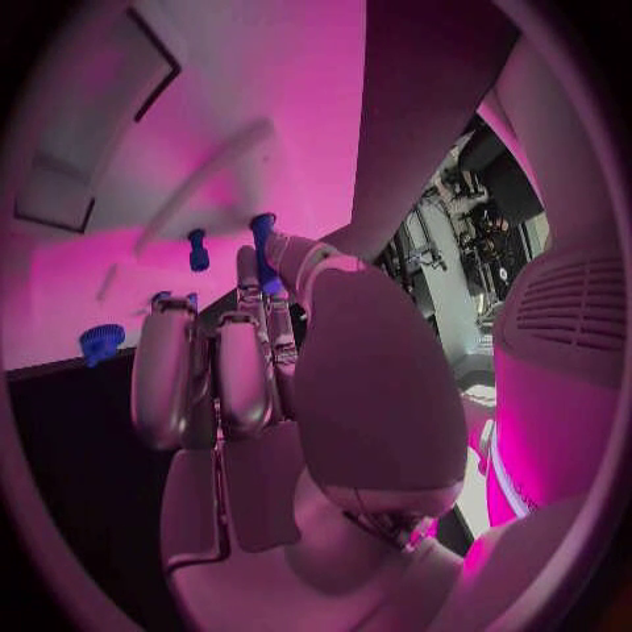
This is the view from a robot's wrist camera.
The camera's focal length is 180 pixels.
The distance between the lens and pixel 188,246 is 10.5 centimeters.
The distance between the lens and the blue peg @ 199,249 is 9.6 centimeters.
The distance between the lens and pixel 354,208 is 19.1 centimeters.
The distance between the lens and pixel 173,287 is 13.8 centimeters.
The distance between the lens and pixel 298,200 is 13.0 centimeters.
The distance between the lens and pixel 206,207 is 8.5 centimeters.
